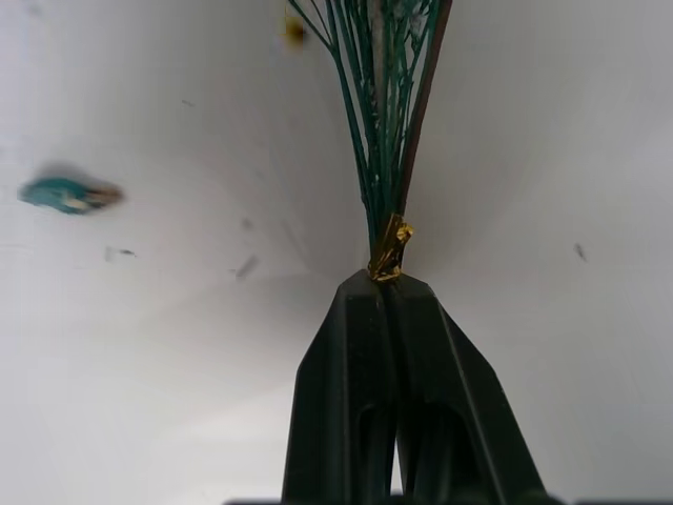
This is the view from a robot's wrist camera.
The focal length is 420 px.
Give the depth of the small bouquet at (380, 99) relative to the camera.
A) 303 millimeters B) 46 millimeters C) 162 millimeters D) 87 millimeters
D
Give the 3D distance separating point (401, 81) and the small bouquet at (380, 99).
6 millimeters
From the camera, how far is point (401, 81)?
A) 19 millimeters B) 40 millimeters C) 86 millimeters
C
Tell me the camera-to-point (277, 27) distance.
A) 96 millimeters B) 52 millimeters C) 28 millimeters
A
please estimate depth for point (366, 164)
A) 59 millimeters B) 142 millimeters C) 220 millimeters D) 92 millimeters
D
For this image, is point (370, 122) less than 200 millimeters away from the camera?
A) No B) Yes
B
